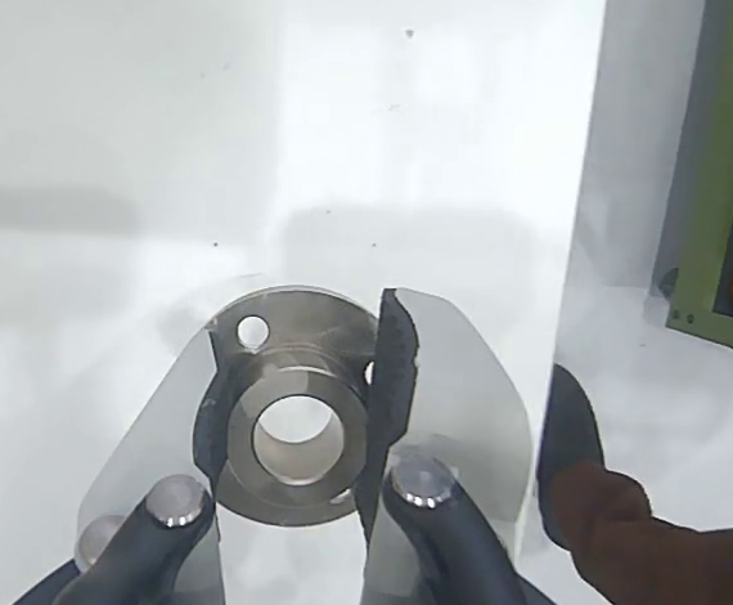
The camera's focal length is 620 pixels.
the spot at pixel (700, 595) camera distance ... 520 mm
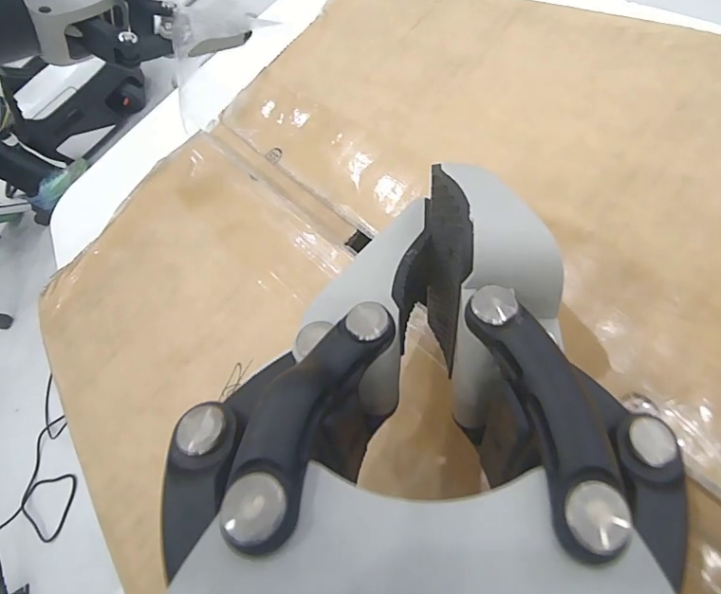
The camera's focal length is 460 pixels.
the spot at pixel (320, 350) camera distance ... 86 mm
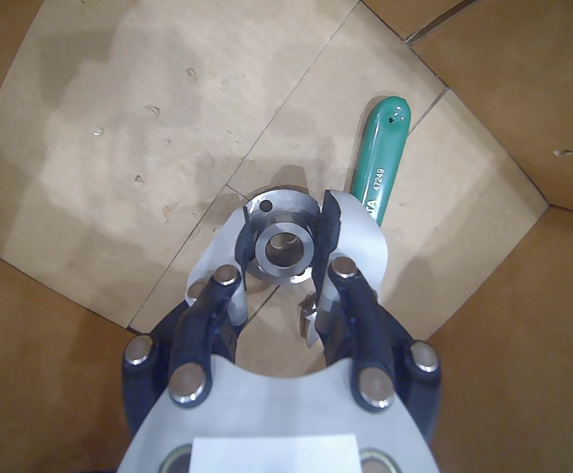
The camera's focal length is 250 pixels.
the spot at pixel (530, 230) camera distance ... 150 mm
